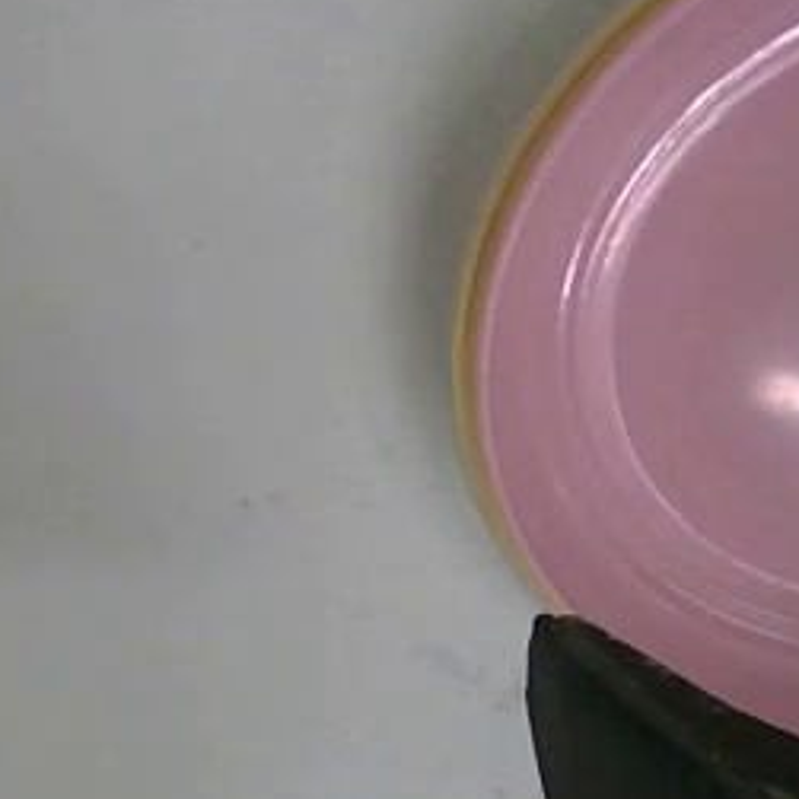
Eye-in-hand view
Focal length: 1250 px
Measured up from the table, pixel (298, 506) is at 0 millimeters.
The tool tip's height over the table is 175 millimeters.
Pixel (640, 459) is 18 millimeters above the table.
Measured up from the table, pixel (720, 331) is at 15 millimeters.
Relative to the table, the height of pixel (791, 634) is 20 millimeters.
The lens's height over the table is 302 millimeters.
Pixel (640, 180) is 21 millimeters above the table.
